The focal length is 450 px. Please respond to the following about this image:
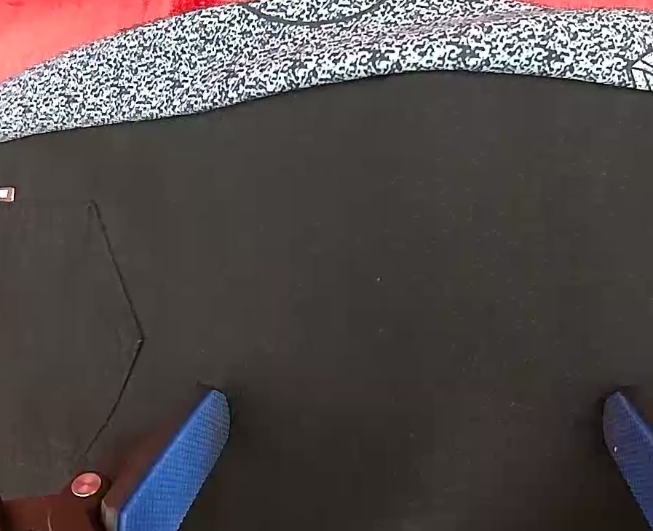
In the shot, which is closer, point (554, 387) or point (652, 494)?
point (652, 494)

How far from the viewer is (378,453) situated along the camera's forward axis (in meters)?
0.116

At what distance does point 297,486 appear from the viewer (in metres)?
0.119

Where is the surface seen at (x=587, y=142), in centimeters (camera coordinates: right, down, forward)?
(8.3, -4.0, 12.4)

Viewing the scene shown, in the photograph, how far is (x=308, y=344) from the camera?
128 millimetres

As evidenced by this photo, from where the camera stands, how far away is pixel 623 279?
11.2 centimetres

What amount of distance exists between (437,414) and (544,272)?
0.167 feet

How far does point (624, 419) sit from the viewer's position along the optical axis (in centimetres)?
8.9

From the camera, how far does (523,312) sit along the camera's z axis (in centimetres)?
11.7

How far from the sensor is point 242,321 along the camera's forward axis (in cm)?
13.4

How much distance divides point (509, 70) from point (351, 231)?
77mm

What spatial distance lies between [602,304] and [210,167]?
13.4 centimetres

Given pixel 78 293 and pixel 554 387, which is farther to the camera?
pixel 78 293

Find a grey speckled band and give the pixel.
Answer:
[381,46]

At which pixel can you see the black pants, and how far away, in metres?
(410, 287), 0.126 metres

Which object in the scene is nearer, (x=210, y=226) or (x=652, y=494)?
(x=652, y=494)

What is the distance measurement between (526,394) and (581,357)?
1.9cm

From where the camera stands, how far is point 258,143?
14.8cm

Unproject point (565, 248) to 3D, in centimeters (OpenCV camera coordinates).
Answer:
(7.0, -0.5, 11.9)
